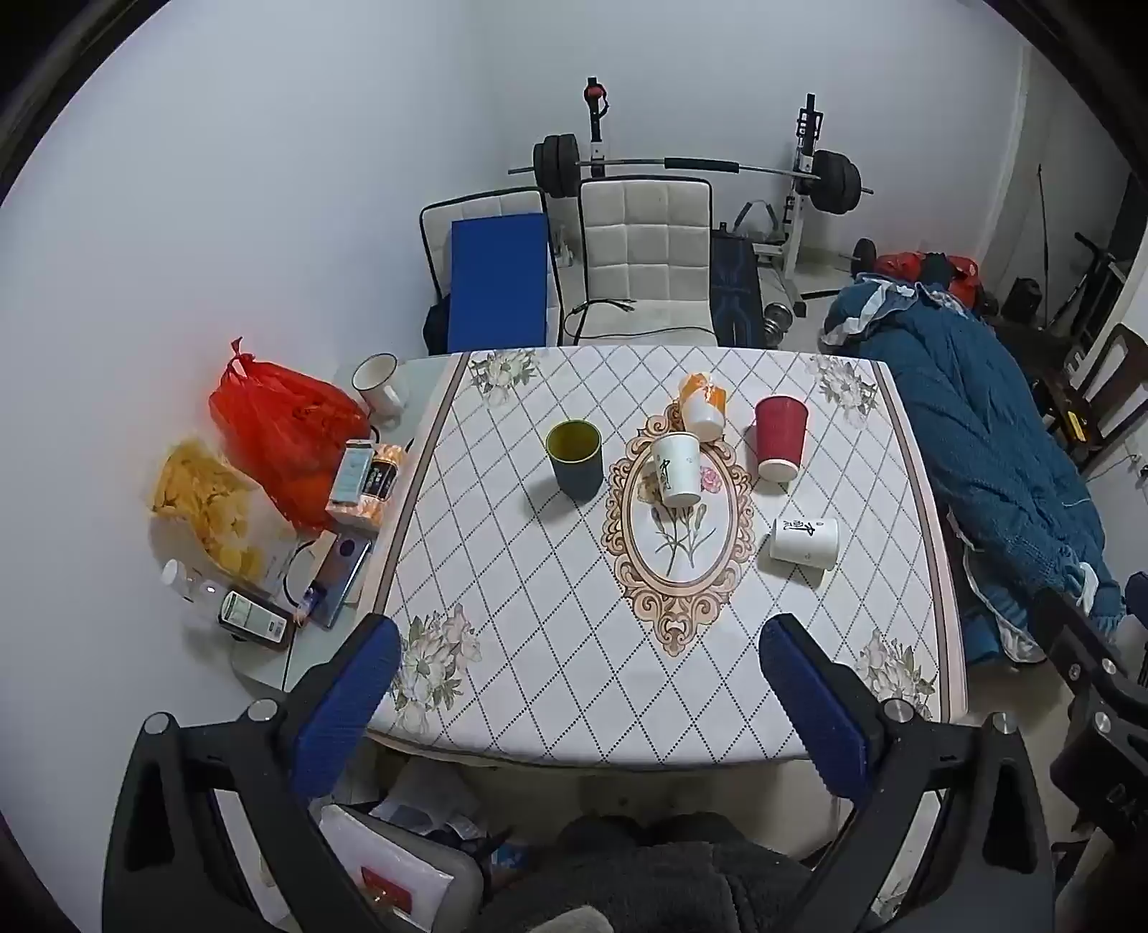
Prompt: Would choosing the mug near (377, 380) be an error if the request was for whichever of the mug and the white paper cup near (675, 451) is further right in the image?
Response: yes

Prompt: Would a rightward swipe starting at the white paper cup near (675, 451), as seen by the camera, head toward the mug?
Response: no

